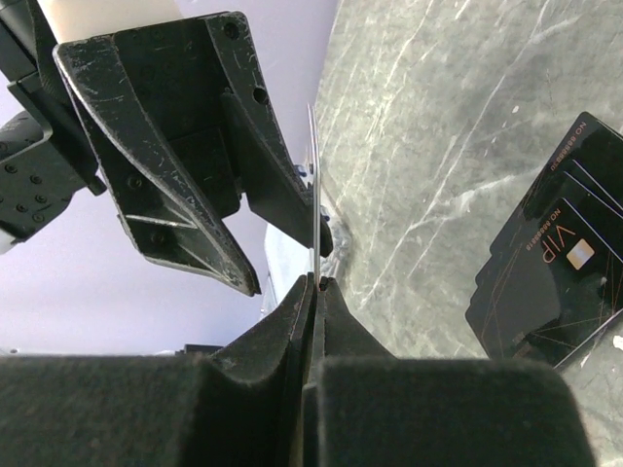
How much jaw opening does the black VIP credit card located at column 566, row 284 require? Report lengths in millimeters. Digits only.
54
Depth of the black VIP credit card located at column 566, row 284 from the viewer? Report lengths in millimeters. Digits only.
180
